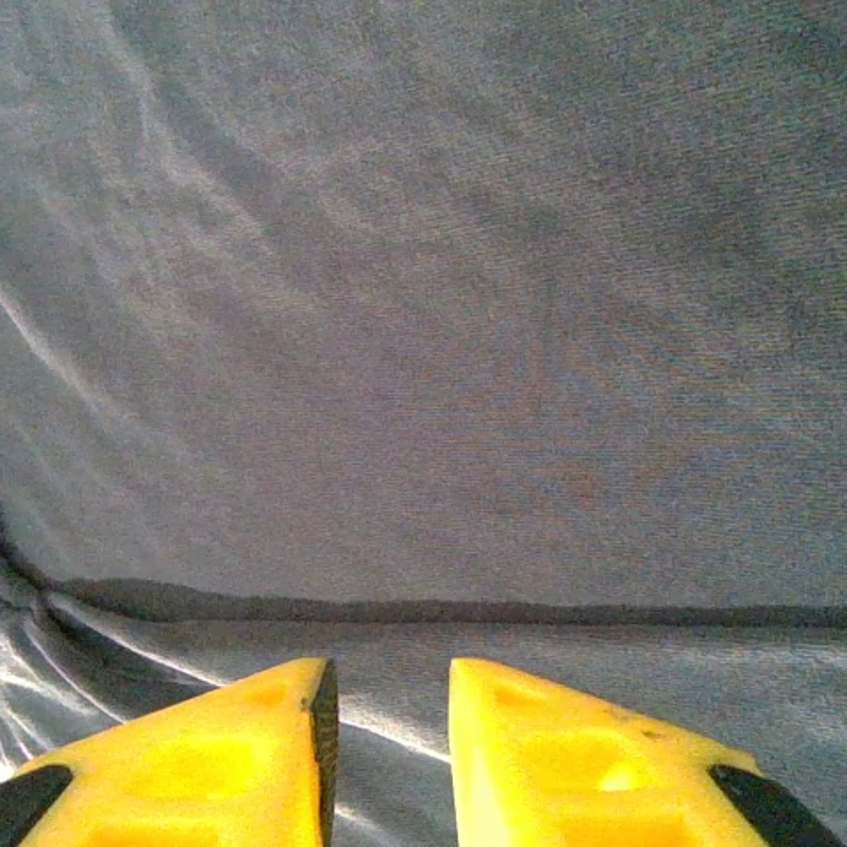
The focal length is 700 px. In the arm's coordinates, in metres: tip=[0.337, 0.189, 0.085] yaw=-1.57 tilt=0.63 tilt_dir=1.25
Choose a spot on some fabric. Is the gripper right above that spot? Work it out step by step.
Fabric: at (393, 338)
Where the gripper would land: (582, 517)
Error right in the image ≈ -0.049 m
Error up in the image ≈ 0.036 m
Image right, in the arm's axes = (cos(yaw), sin(yaw)) = (cos(-1.57), sin(-1.57)) = (0.001, -1.000)
Image up, in the arm's axes = (-sin(yaw), cos(yaw)) = (1.000, 0.001)
Move = error right × image right + error up × image up = -0.049 × (0.001, -1.000) + 0.036 × (1.000, 0.001) = (0.036, 0.049) m
Target = tip + move = (0.337, 0.189) + (0.036, 0.049) = (0.373, 0.238) m
Length of the move = √(0.036² + 0.049²) = 0.061 m
Lined up (within 0.02 m)? 0.061 ≥ 0.02, so no
